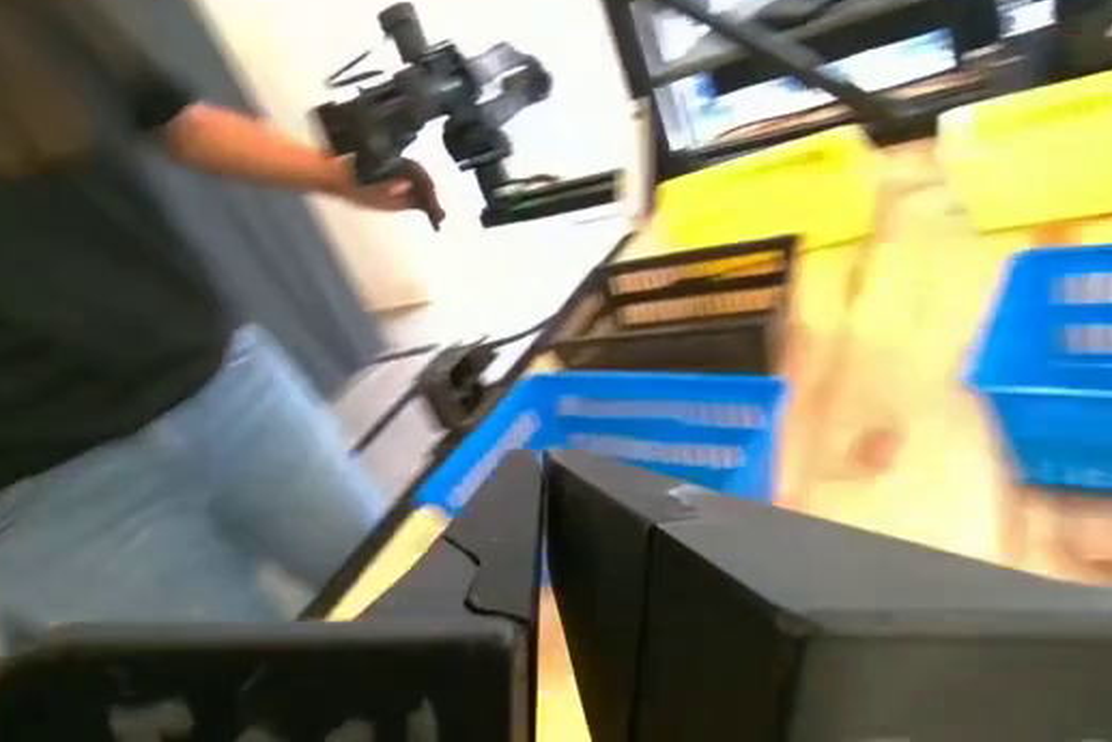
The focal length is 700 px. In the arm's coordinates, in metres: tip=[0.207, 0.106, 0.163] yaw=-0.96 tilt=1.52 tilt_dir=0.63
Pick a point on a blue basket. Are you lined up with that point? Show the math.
Blue basket: at (680, 422)
Spot straight below the gripper: below the picture
Error right in the picture: about 0.045 m
Error up in the picture: about 0.218 m
Picture right, in the arm's axes = (cos(yaw), sin(yaw)) = (cos(-0.96), sin(-0.96)) = (0.574, -0.819)
Picture up, in the arm's axes = (-sin(yaw), cos(yaw)) = (0.819, 0.574)
Move = error right * picture right + error up * picture up = 0.045 * (0.574, -0.819) + 0.218 * (0.819, 0.574) = (0.204, 0.088) m
Target = tip + move = (0.207, 0.106) + (0.204, 0.088) = (0.411, 0.194) m
Length of the move = sqrt(0.204^2 + 0.088^2) = 0.222 m
Lined up (within 0.02 m)? 0.222 >= 0.02, so no
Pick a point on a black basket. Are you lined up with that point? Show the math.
Black basket: at (685, 310)
Spot straight below the gripper: below the picture
Error right in the picture: about 0.090 m
Error up in the picture: about 0.381 m
Picture right, in the arm's axes = (cos(yaw), sin(yaw)) = (cos(-0.96), sin(-0.96)) = (0.574, -0.819)
Picture up, in the arm's axes = (-sin(yaw), cos(yaw)) = (0.819, 0.574)
Move = error right * picture right + error up * picture up = 0.090 * (0.574, -0.819) + 0.381 * (0.819, 0.574) = (0.364, 0.145) m
Target = tip + move = (0.207, 0.106) + (0.364, 0.145) = (0.571, 0.251) m
Length of the move = sqrt(0.364^2 + 0.145^2) = 0.392 m
Lined up (within 0.02 m)? 0.392 >= 0.02, so no
